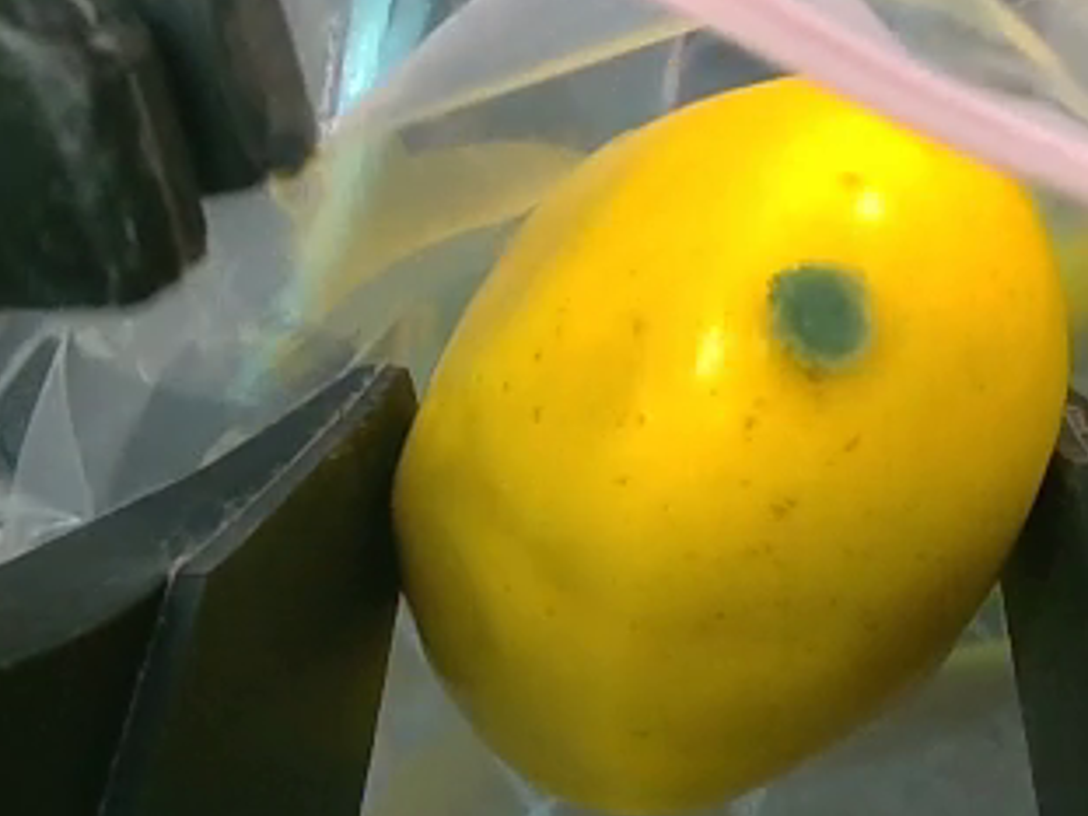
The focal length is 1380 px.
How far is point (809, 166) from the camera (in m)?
0.102
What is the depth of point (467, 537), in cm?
11.1
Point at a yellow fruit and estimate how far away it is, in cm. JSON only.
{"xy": [736, 429], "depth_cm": 9.4}
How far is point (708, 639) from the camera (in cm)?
10.1
